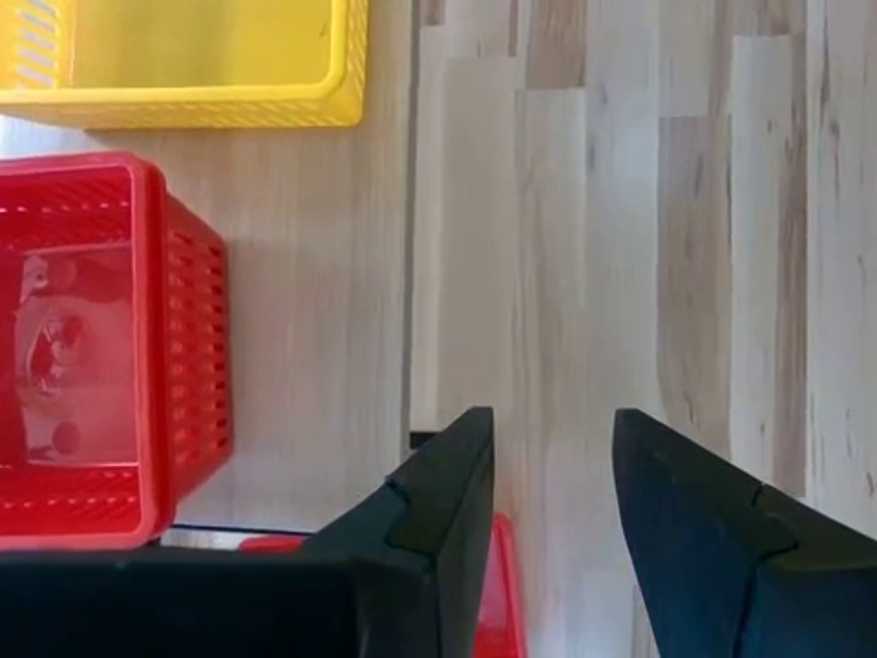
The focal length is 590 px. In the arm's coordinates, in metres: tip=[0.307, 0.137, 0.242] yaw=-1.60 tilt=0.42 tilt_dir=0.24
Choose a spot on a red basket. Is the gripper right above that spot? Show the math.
Red basket: pixel (42, 348)
Going straight down, the gripper lands at: (580, 388)
Offset right in the image: about -0.211 m
Offset up in the image: about 0.023 m
Image right, in the arm's axes = (cos(yaw), sin(yaw)) = (cos(-1.60), sin(-1.60)) = (-0.029, -1.000)
Image up, in the arm's axes = (-sin(yaw), cos(yaw)) = (1.000, -0.029)
Move = offset right * image right + offset up * image up = -0.211 * (-0.029, -1.000) + 0.023 * (1.000, -0.029) = (0.029, 0.210) m
Target = tip + move = (0.307, 0.137) + (0.029, 0.210) = (0.336, 0.347) m
Length of the move = sqrt(0.029^2 + 0.210^2) = 0.212 m
Lined up (within 0.02 m)? 0.212 >= 0.02, so no
